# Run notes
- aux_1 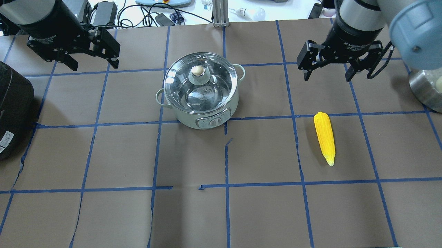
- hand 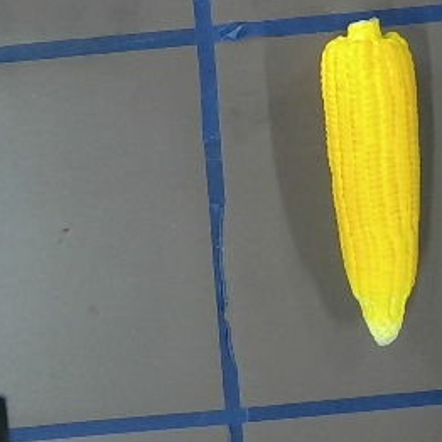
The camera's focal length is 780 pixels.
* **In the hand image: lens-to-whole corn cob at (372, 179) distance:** 0.426 m
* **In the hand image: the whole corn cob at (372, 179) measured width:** 0.049 m
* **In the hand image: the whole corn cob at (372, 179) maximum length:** 0.187 m
